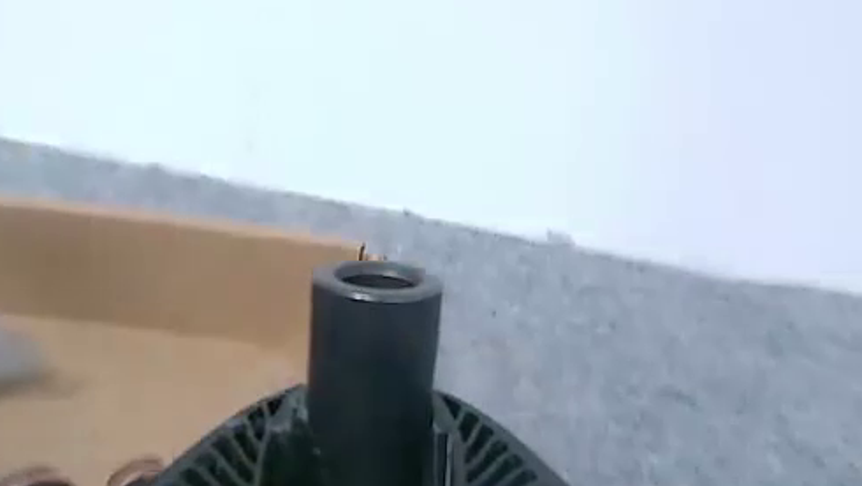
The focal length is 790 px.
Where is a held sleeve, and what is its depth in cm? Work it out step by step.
Position in the image: (372, 370)
Edges: (306, 392), (431, 396)
Span in the image = sqrt((431 - 306)^2 + (396 - 392)^2) = 125 px
Real span ≈ 1.8 cm
Depth = focal length * real span / span in the image = 790 * 1.8 / 125 = 11.4 cm
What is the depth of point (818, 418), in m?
0.267
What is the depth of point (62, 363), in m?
0.247
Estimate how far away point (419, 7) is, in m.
0.330
